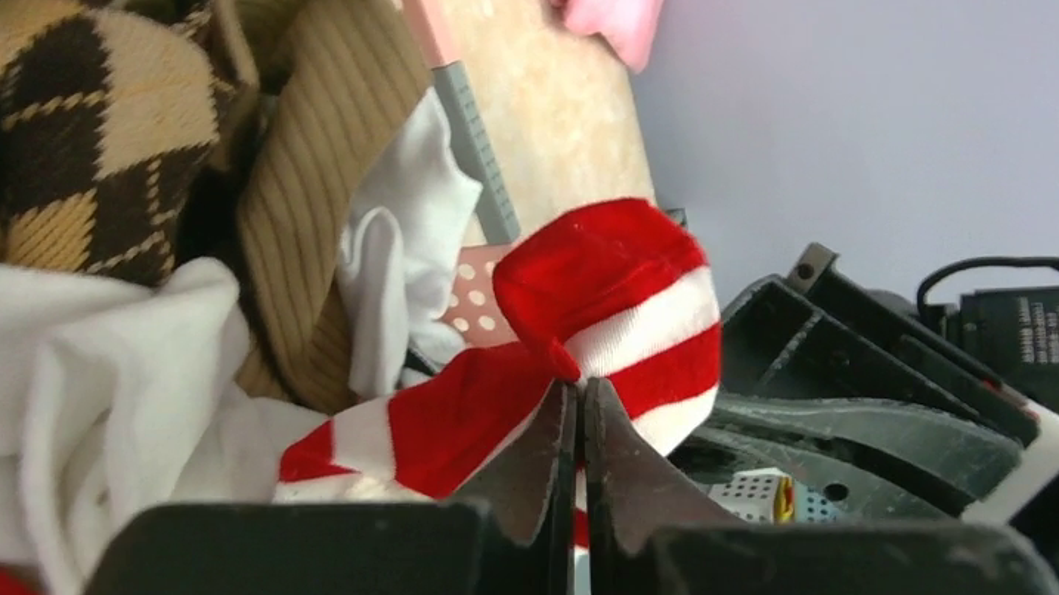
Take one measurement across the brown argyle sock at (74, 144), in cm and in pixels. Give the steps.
Real size: about 5.5 cm
Opposite edges: (58, 268), (92, 8)
Apparent size = sqrt((92 - 58)^2 + (268 - 8)^2) = 262 px
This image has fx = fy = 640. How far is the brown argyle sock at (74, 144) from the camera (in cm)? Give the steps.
Depth = focal length * real size / apparent size = 640 * 5.5 / 262 = 13.4 cm
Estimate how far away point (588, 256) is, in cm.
14.6
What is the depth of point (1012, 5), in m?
0.53
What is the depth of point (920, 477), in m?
0.21
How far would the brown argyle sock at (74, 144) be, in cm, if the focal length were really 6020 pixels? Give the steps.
Depth = focal length * real size / apparent size = 6020 * 5.5 / 262 = 126.4 cm
